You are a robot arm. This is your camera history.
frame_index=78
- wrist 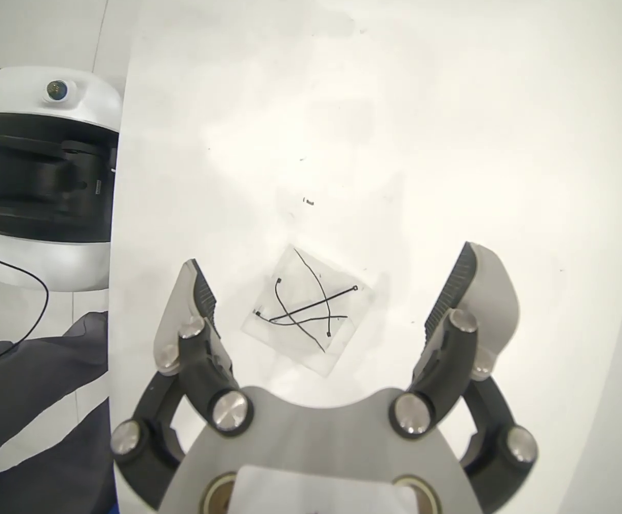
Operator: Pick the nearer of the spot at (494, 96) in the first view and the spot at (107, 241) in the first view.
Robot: spot at (494, 96) in the first view
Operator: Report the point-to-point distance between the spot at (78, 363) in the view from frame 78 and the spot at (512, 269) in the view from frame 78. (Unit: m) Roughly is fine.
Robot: 0.98
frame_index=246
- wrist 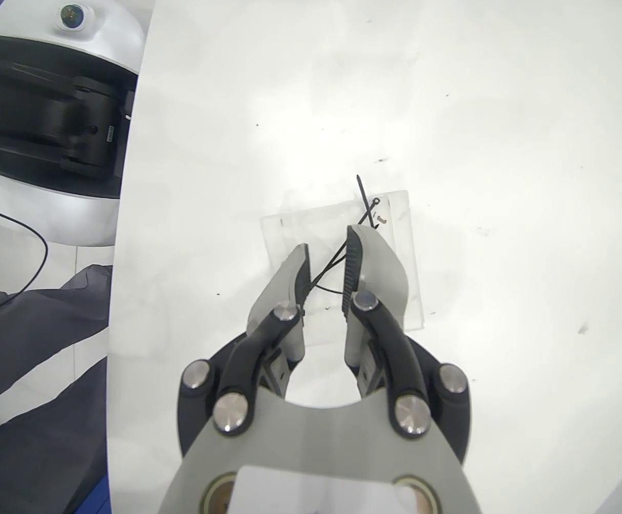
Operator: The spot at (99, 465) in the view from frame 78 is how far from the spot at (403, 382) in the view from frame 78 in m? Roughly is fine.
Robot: 0.62
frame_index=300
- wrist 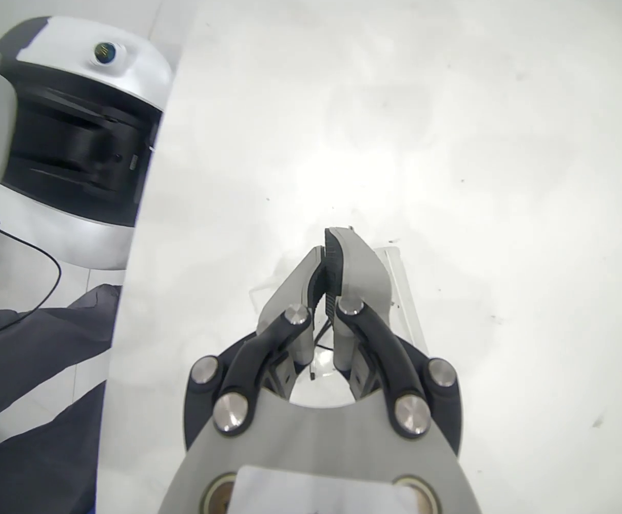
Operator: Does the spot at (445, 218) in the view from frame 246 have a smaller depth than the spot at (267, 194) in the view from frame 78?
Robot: Yes
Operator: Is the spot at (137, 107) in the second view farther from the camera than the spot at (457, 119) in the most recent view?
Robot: Yes
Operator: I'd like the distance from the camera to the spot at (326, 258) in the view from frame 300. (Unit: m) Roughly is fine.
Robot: 0.12
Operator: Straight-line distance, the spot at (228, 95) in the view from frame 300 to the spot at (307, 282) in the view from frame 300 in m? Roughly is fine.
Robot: 0.16
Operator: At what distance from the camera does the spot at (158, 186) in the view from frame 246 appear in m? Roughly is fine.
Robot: 0.19
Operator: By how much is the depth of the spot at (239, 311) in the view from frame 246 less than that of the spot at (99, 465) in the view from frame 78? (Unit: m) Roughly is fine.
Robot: 0.25
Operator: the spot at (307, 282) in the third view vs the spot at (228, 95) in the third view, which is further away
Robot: spot at (228, 95) in the third view
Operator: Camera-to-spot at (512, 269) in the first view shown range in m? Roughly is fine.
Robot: 0.24
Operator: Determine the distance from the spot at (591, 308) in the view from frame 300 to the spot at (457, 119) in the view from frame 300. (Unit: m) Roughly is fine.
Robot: 0.16
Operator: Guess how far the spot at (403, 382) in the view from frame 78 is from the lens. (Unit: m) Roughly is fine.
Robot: 0.26
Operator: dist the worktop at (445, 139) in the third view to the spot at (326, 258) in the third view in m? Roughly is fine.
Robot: 0.12
